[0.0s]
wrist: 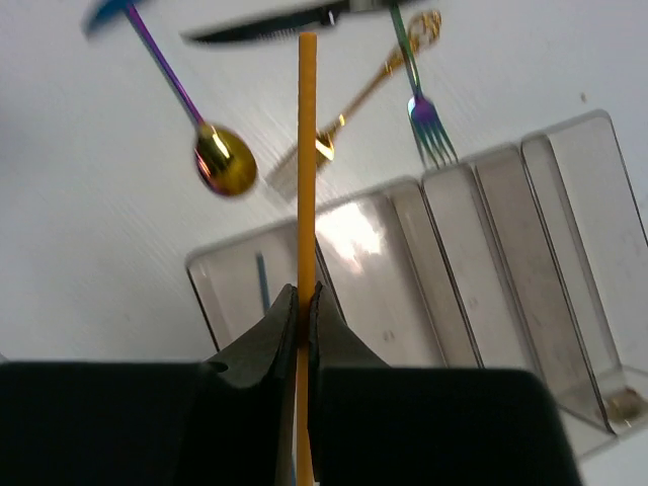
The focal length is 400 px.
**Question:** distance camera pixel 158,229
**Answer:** 28.9 cm

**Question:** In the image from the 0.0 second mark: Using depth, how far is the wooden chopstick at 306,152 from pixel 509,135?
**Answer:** 28.3 cm

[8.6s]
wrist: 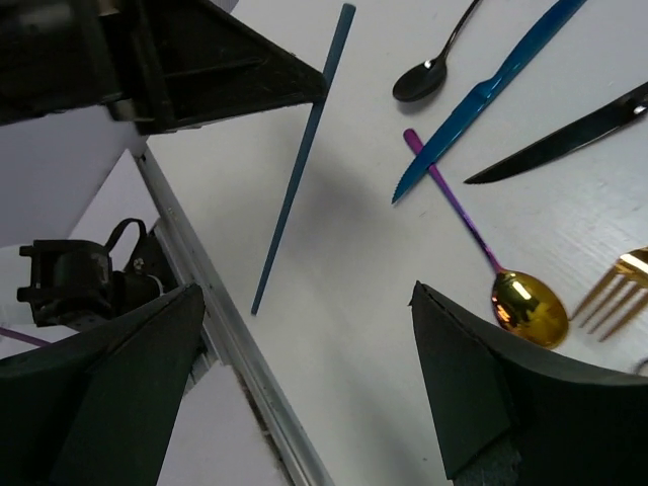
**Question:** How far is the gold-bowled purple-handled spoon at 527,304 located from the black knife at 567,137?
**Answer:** 12.0 cm

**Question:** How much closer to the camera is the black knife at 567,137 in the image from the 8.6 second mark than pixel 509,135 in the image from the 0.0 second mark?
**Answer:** 6.4 cm

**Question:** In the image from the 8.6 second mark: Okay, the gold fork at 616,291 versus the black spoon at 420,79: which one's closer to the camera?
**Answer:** the gold fork

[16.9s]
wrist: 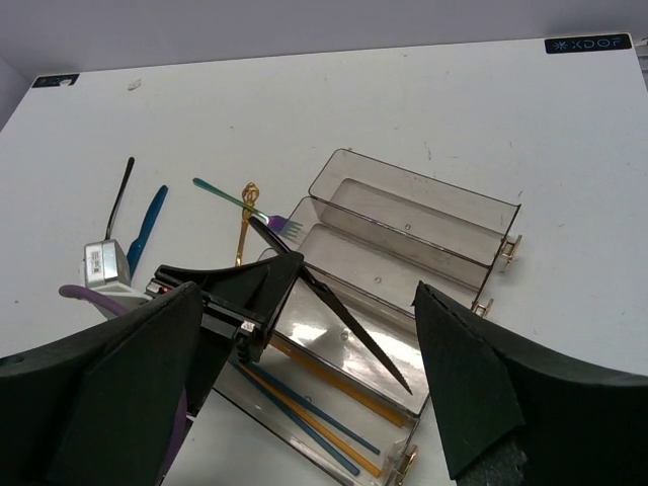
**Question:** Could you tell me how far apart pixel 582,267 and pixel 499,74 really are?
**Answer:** 31.7 cm

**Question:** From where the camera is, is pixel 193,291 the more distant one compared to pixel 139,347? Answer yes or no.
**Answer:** yes

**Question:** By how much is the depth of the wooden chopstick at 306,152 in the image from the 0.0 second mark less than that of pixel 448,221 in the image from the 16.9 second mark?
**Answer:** 37.1 cm

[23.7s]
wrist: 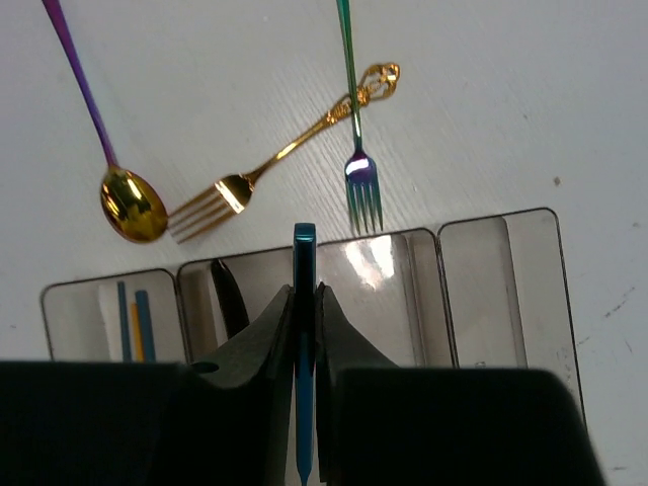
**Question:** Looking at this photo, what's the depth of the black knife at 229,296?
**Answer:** 29.2 cm

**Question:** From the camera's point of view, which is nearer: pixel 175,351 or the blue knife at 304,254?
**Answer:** the blue knife at 304,254

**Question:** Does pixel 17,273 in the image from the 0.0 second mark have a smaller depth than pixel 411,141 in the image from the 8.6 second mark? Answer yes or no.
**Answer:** yes

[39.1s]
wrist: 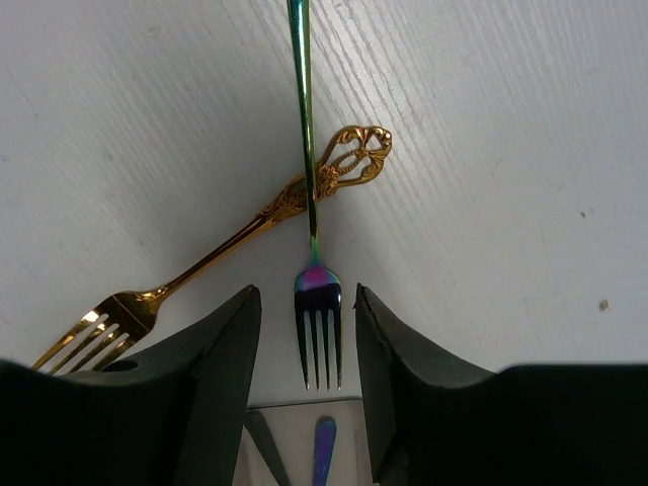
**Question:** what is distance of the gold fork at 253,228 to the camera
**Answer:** 18.3 cm

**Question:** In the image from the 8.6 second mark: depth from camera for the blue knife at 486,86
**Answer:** 31.1 cm

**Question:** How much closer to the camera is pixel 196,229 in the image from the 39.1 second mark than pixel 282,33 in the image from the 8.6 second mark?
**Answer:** 30.4 cm

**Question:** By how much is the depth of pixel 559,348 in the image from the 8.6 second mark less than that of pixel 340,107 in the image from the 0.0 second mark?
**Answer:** 6.2 cm

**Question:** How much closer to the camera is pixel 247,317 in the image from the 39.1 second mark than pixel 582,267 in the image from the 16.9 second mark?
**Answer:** 30.5 cm

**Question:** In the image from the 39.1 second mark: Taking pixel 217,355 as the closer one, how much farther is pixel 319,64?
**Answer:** 7.3 cm

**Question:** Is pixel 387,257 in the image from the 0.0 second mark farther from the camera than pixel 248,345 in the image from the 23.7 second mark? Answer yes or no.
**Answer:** yes

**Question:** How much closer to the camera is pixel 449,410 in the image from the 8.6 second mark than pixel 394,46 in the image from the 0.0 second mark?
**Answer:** 21.1 cm

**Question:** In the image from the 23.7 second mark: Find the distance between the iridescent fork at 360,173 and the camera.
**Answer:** 29.4 cm

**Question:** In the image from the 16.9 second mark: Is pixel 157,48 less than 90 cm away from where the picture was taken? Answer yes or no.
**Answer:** yes

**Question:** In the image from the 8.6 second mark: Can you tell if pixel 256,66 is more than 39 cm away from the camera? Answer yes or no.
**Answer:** no

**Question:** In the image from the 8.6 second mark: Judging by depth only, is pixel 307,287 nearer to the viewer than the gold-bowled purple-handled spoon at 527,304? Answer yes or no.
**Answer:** no

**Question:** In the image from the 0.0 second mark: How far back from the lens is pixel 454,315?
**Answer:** 32.9 cm

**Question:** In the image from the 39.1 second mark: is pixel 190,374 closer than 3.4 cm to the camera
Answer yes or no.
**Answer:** no

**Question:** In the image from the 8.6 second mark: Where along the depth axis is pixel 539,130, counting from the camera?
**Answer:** 28.5 cm

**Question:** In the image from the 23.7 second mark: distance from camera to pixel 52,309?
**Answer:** 28.6 cm

